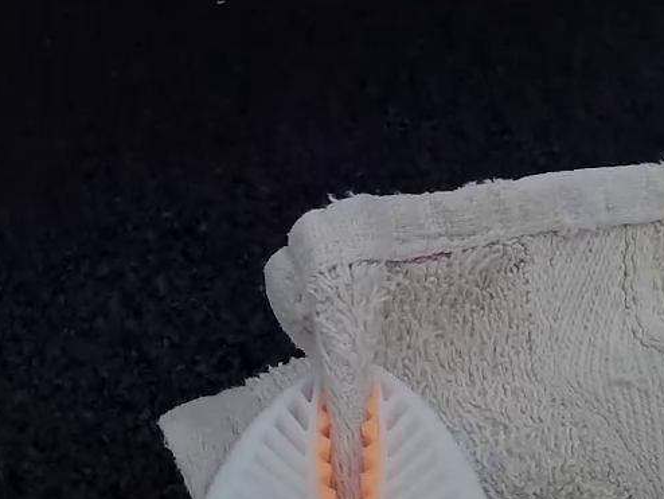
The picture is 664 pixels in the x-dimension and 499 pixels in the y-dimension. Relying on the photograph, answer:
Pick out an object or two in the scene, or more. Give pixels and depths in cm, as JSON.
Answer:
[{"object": "towel", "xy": [543, 339], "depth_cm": 14.5}]

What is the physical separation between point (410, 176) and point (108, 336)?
8.6 centimetres

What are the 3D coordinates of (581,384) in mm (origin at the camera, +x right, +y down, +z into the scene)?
(50, 27, 141)

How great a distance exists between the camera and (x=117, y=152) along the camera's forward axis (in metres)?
0.194

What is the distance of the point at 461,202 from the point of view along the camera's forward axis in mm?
149

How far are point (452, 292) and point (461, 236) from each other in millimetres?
12

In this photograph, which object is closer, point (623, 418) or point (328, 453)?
point (328, 453)

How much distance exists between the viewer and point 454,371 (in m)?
0.140

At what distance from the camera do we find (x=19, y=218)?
0.184 m

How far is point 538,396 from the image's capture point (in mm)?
140

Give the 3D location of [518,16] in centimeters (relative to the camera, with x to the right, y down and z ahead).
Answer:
(5.9, -7.5, 22.1)

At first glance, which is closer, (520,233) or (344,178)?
(520,233)

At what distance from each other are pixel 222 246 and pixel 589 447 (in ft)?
0.322

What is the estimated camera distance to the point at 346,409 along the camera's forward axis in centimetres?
12.1

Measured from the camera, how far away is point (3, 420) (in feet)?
0.517

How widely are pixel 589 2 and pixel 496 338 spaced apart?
0.142 meters

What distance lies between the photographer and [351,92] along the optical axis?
0.667ft

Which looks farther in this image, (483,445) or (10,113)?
(10,113)
